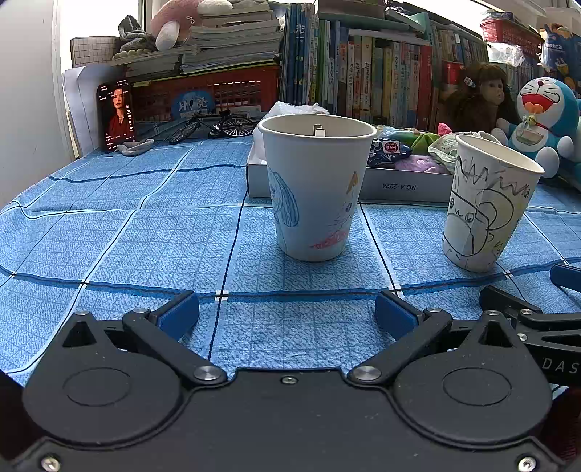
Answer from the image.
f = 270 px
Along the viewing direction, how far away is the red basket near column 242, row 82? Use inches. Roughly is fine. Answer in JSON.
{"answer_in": 20}
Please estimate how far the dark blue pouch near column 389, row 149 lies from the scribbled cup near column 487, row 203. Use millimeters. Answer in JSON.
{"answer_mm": 161}
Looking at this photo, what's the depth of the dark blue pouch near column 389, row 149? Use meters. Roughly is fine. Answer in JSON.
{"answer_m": 0.29}
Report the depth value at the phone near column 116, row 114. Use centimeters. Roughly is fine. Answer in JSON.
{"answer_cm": 47}
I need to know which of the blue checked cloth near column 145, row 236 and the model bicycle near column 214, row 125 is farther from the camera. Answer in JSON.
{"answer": "model bicycle"}
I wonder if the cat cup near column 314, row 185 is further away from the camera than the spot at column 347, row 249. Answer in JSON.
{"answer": false}
